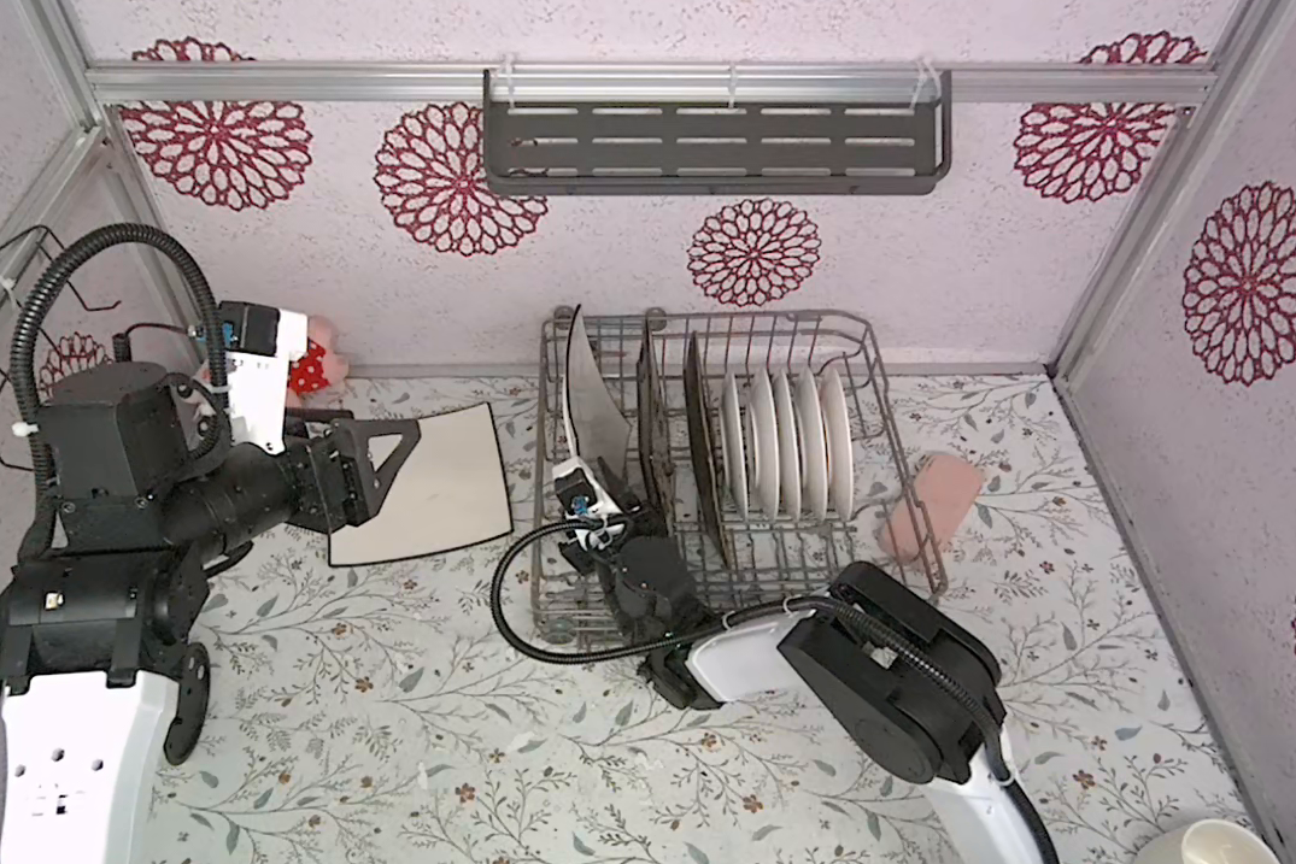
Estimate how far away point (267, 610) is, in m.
1.001
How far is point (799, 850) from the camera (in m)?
0.840
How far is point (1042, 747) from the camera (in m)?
0.895
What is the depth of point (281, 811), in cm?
86.3
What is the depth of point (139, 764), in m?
0.427
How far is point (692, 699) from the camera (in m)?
0.795
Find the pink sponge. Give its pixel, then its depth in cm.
(945, 486), 109.6 cm
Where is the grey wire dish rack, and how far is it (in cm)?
(755, 518), 107.7 cm
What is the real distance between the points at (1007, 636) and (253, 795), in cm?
80.1
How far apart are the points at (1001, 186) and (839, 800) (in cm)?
73.4
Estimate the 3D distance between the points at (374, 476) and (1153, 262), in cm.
99.9
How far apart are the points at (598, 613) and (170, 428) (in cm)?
58.7
